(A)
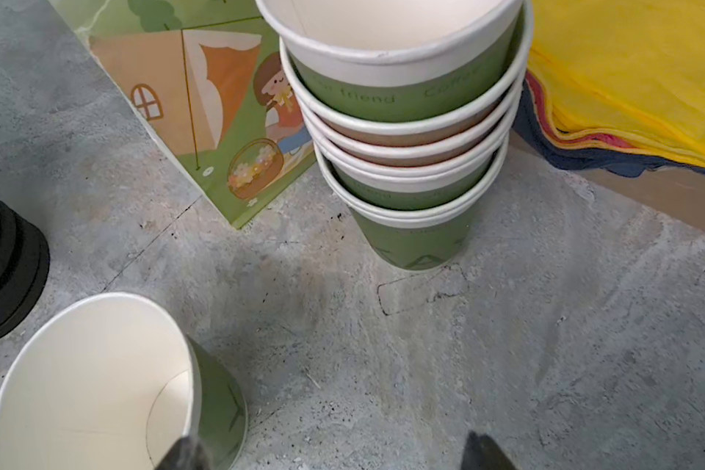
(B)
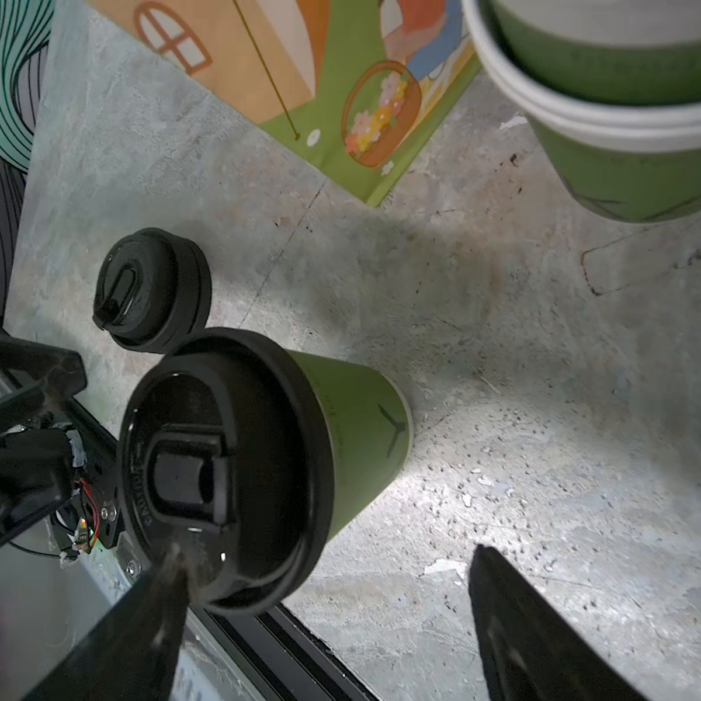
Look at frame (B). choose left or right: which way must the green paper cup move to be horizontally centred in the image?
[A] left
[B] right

A

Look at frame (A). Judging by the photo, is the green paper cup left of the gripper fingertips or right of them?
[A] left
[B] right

A

